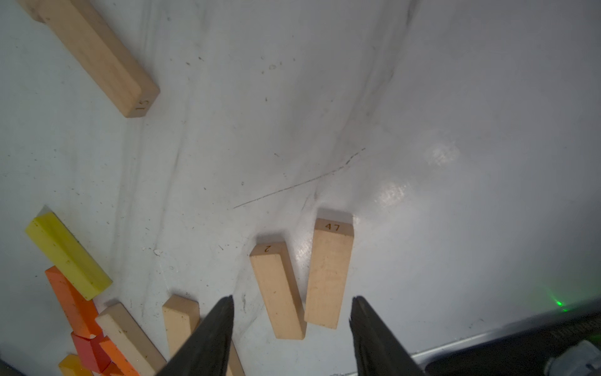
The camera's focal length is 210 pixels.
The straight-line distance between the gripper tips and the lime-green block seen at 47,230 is twenty-six centimetres.
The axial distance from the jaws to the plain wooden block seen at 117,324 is seven centimetres.
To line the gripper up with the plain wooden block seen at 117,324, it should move nineteen centimetres left and thirteen centimetres down.
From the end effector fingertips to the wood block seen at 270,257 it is five centimetres.
